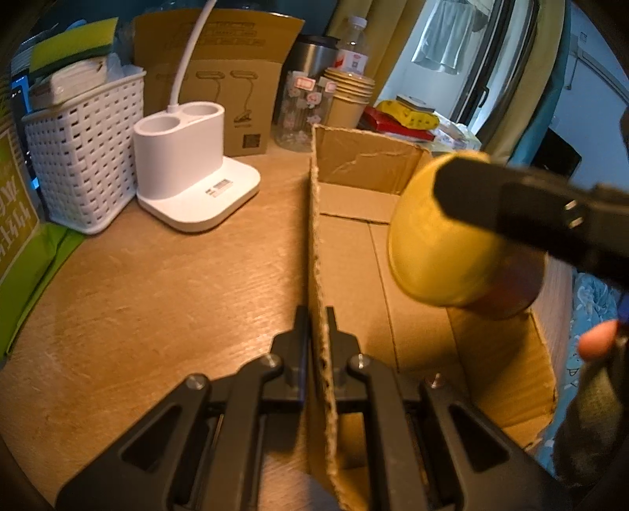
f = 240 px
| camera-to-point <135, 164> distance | 16.3 cm. |
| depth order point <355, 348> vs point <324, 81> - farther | Point <324, 81>. |
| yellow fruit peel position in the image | Not in this picture. |
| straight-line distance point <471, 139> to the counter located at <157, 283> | 77.9 cm. |
